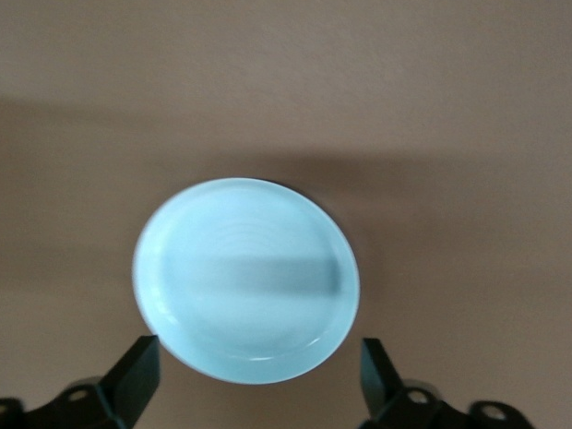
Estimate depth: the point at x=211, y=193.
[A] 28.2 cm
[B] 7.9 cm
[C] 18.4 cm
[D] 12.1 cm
[A] 28.2 cm

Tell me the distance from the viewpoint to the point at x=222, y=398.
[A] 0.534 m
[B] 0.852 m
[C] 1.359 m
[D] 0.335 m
[D] 0.335 m

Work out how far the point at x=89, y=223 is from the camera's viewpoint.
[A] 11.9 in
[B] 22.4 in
[A] 11.9 in

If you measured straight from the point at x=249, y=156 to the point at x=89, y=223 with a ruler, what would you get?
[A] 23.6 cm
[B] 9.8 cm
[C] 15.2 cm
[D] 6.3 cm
[C] 15.2 cm

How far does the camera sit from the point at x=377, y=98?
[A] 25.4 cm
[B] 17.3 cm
[A] 25.4 cm

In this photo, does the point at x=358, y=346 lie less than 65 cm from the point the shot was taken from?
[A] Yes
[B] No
[A] Yes

